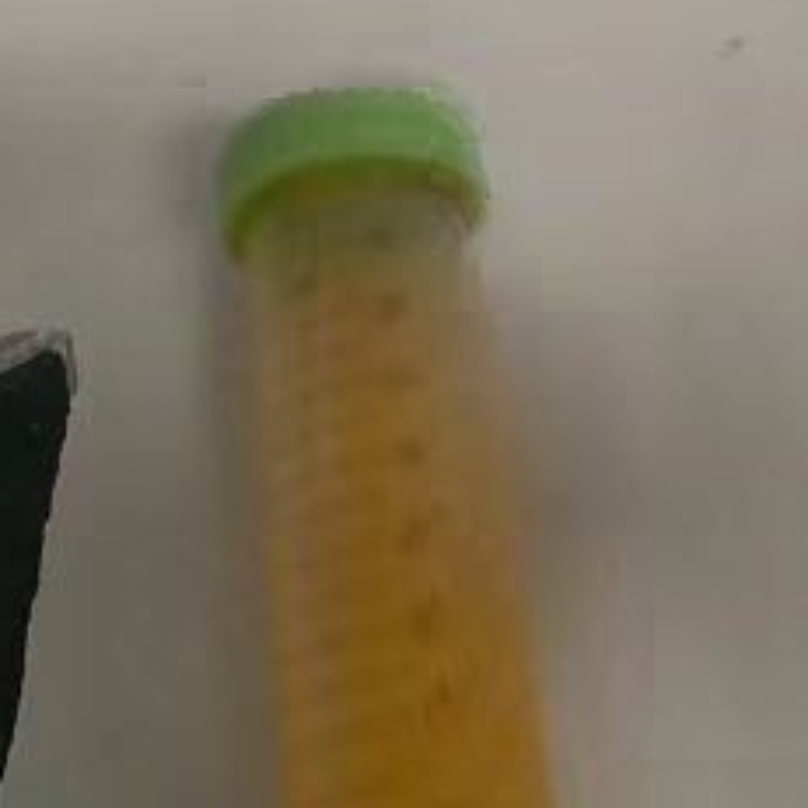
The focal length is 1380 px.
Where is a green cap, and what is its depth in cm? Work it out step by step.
Position in the image: (355, 148)
Edge pixels: (222, 179), (478, 145)
Apparent span = √((478 - 222)² + (179 - 145)²) = 258 px
Physical span ≈ 3.1 cm
Depth = focal length × physical span / apparent span = 1380 × 3.1 / 258 = 16.6 cm
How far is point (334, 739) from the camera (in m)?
0.135
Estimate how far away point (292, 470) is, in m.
0.151
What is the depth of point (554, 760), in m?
0.151
